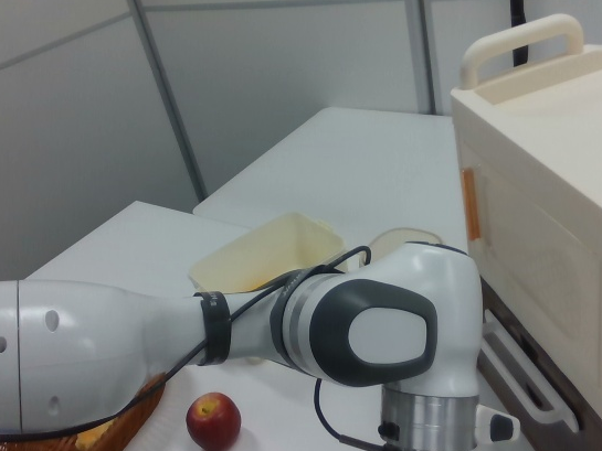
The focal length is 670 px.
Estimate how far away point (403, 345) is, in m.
0.54
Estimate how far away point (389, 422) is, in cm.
59.0
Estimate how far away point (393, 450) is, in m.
0.62
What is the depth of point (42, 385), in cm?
43.5
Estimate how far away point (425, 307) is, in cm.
55.9
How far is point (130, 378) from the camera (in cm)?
47.9
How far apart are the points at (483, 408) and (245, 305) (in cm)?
23.3
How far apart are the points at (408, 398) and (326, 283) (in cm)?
12.4
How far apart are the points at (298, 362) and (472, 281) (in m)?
0.17
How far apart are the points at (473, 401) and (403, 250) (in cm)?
14.5
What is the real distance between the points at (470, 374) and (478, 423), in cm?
4.5
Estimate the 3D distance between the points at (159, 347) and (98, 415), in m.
0.10
